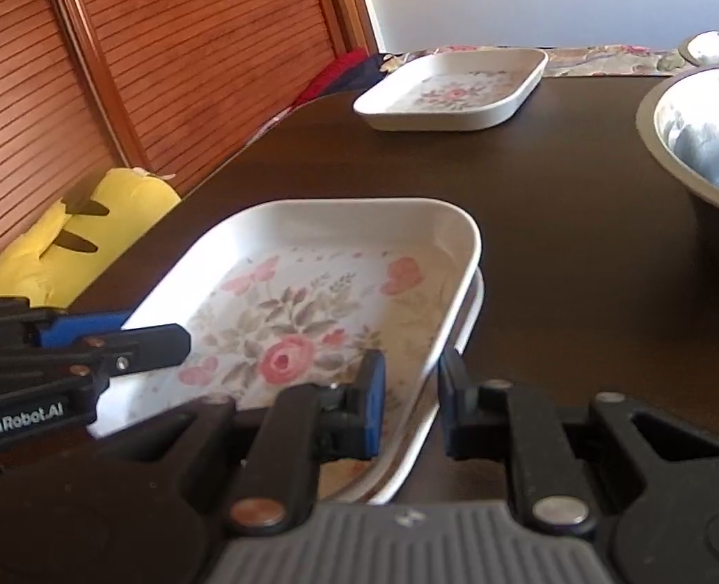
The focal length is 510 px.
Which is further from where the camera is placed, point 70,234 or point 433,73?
point 70,234

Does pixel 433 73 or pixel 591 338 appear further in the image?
pixel 433 73

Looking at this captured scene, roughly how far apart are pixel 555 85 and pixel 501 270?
23.3 centimetres

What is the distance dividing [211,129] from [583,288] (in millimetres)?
941

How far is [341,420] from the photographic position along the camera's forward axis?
96 millimetres

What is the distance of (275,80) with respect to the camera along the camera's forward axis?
1113mm

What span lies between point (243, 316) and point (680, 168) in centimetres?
17.4

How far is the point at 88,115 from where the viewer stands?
0.793 metres

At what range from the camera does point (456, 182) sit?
30.7cm

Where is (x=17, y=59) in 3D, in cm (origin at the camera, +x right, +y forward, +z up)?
(-57.9, 65.3, 35.9)

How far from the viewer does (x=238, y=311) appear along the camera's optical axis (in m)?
0.208

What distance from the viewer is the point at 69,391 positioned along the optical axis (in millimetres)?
146

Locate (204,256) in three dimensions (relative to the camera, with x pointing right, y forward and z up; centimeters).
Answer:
(-6.9, 22.2, 1.5)

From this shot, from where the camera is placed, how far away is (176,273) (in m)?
0.212

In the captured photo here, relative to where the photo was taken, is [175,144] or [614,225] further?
[175,144]

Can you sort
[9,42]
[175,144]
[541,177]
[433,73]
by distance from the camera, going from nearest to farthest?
[541,177]
[433,73]
[9,42]
[175,144]

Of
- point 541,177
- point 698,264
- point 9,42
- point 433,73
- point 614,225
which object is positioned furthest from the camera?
point 9,42

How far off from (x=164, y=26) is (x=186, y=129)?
21.2cm

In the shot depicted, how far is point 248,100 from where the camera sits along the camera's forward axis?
41.77 inches

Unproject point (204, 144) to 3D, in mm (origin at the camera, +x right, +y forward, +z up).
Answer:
(-318, 988, 291)

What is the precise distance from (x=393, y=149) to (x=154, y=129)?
0.684 metres

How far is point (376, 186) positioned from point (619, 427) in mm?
277

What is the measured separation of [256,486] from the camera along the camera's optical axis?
0.065 m
